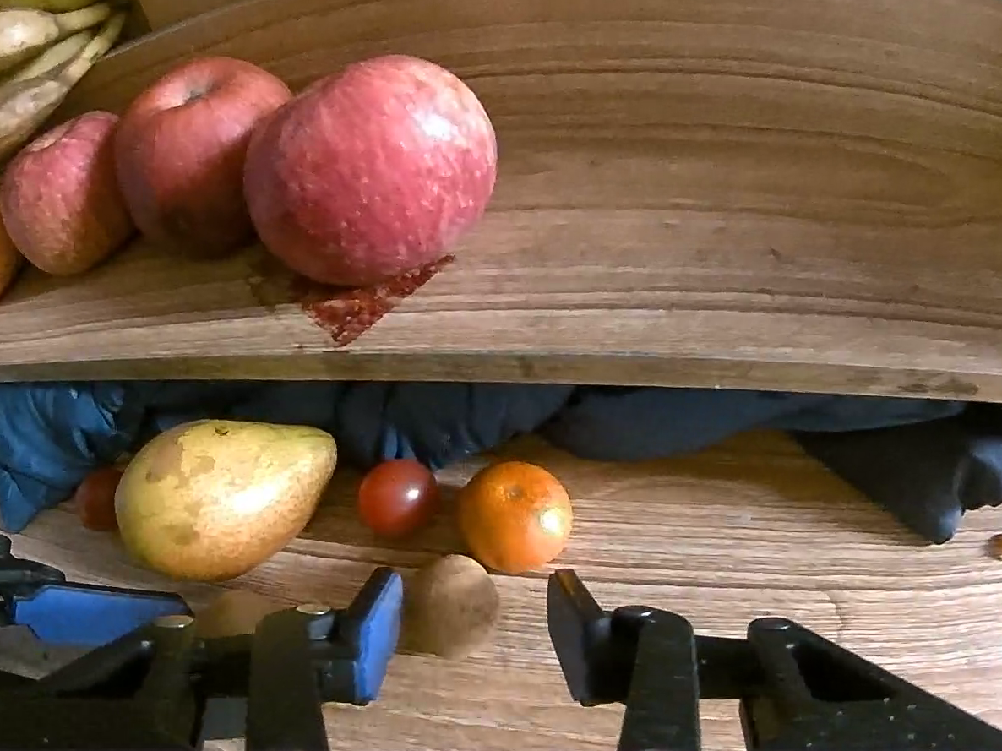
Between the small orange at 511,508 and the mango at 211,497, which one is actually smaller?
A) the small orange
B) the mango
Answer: A
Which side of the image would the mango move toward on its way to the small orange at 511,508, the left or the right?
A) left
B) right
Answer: B
